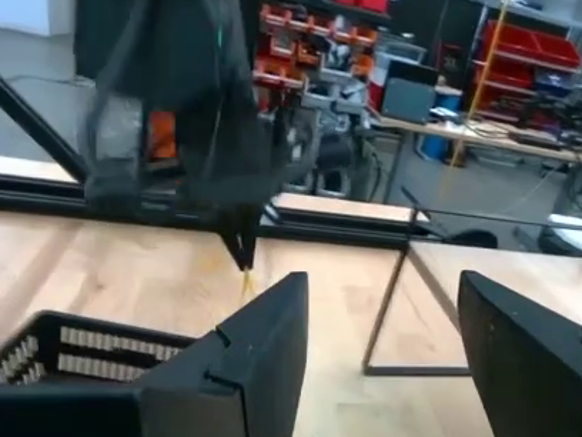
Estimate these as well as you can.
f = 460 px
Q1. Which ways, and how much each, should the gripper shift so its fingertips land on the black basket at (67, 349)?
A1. Travel 225 mm left, 175 mm down and 206 mm forward.

